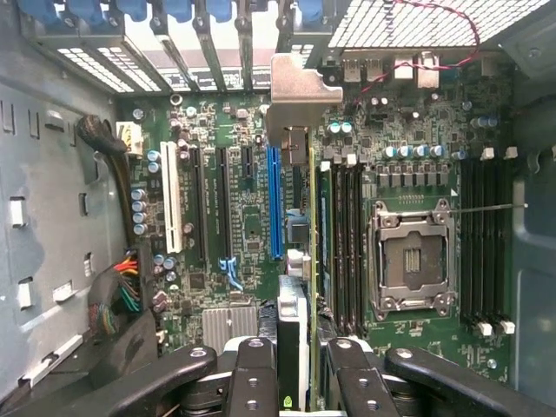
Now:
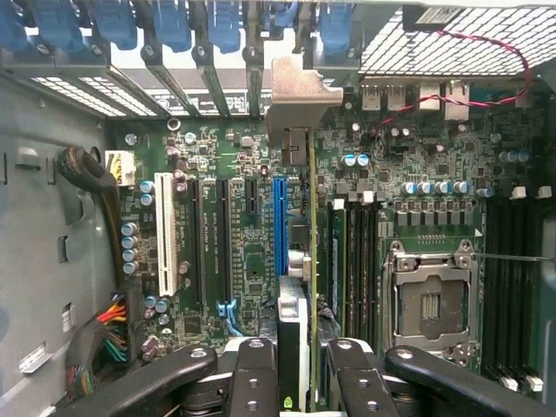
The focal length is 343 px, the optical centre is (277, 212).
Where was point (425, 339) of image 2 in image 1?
[408, 289]
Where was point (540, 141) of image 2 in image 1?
[508, 108]
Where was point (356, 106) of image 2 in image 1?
[339, 79]
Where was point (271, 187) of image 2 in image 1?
[265, 154]
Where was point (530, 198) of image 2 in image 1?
[498, 158]
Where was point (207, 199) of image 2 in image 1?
[207, 166]
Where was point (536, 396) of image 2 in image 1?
[510, 340]
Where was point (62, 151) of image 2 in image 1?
[80, 118]
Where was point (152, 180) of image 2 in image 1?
[158, 150]
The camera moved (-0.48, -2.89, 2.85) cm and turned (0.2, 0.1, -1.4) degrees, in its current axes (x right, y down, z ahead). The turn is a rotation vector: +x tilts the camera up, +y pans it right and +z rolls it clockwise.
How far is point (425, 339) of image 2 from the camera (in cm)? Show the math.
In image 1: (408, 289)
Lens distortion: small
Without the rotation = (408, 289) rotated by (-0.2, -0.1, 1.4) degrees = (405, 293)
Shift in y = 293 - 339 = -46 px
Pixels from centre = 293 - 212 = 81 px
Depth = (focal length × move down - pixels from centre × move ahead) / shift = (343 × (-2.89) - 81 × 2.85) / (-46) = (-991.27 - 230.85) / (-46) = -1222.12 / (-46) = 26.6 cm
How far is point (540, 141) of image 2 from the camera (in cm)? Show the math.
In image 1: (508, 108)
Lens distortion: small
Without the rotation = (508, 108) rotated by (-0.2, -0.1, 1.4) degrees = (509, 115)
Shift in x = 509 - 540 = -31 px
Pixels from centre = 509 - 277 = 232 px
Depth = (focal length × move right - pixels from centre × move ahead) / shift = (343 × (-0.48) - 232 × 2.85) / (-31) = (-164.64 - 661.2) / (-31) = -825.84 / (-31) = 26.6 cm
